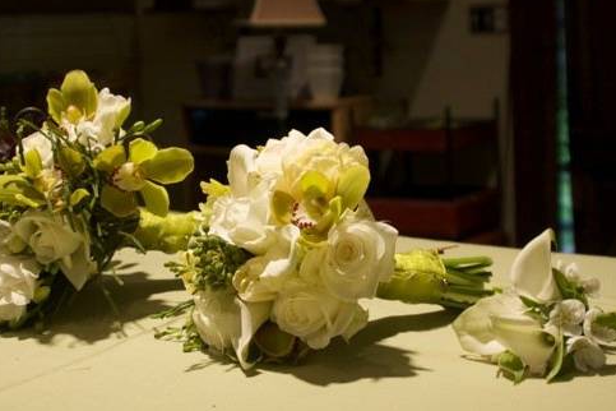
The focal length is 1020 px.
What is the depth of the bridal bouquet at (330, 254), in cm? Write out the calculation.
Edges: (185, 347), (490, 260)
True size: about 32.8 cm
Size in the image = sqrt((490 - 185)^2 + (347 - 260)^2) = 317 px
Depth = focal length * true size / size in the image = 1020 * 32.8 / 317 = 105.5 cm
